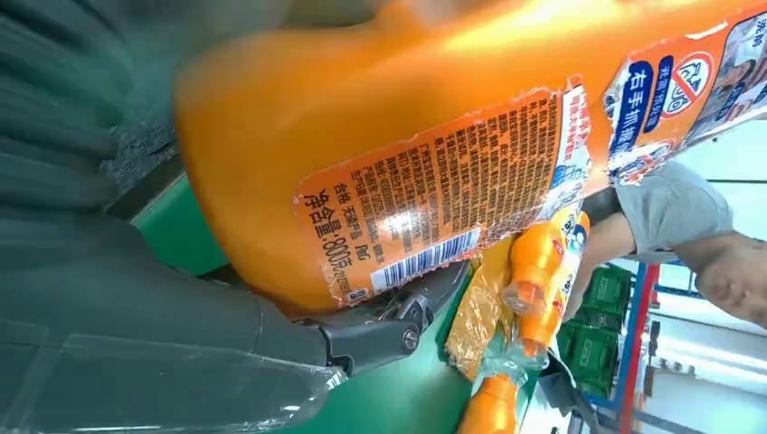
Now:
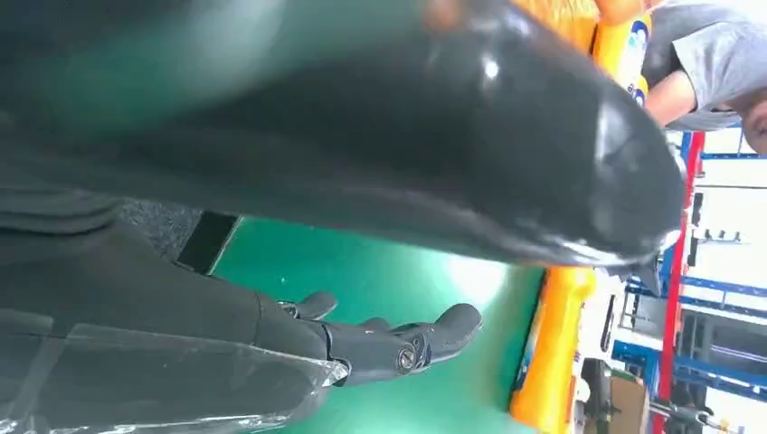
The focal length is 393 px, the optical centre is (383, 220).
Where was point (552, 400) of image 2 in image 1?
out of view
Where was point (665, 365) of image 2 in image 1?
out of view
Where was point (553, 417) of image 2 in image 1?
out of view
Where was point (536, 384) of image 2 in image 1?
out of view
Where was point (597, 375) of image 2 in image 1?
out of view
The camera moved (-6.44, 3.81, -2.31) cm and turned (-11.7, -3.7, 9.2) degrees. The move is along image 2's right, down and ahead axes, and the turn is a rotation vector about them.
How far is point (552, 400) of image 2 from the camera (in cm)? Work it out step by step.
In image 1: out of view, so can't triangulate
Estimated depth ~ 48.2 cm
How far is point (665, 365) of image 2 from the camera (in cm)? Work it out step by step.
In image 1: out of view, so can't triangulate
Estimated depth ~ 196.1 cm
